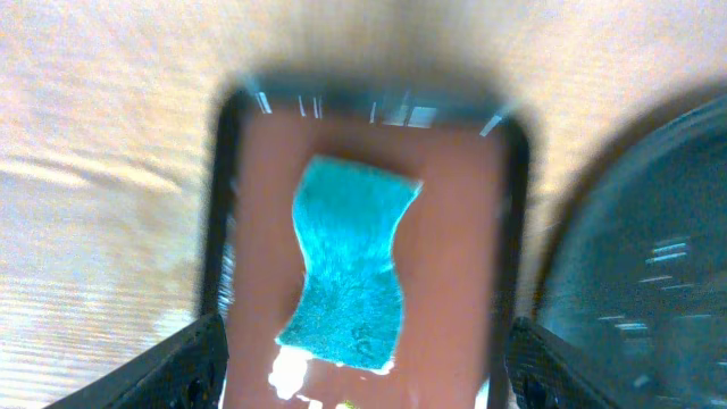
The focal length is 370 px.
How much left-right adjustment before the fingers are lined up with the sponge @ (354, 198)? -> Left 0.006 m.
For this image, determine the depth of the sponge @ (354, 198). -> 0.225 m.
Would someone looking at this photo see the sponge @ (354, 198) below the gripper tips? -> No.
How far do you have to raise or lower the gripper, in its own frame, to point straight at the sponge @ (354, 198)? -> Down 0.023 m.
